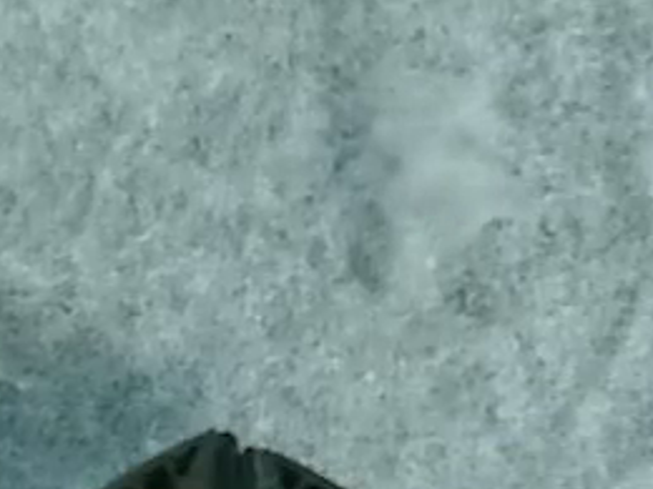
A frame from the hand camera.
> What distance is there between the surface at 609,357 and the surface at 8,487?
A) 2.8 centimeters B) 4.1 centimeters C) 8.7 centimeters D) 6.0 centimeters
C) 8.7 centimeters
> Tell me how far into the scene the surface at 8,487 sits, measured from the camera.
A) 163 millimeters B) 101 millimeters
A) 163 millimeters
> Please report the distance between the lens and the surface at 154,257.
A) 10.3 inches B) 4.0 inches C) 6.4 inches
C) 6.4 inches
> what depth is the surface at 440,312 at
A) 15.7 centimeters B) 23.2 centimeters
A) 15.7 centimeters
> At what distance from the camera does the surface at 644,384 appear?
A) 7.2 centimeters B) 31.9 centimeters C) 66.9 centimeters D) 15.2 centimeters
D) 15.2 centimeters
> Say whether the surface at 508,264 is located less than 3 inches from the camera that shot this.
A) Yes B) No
B) No
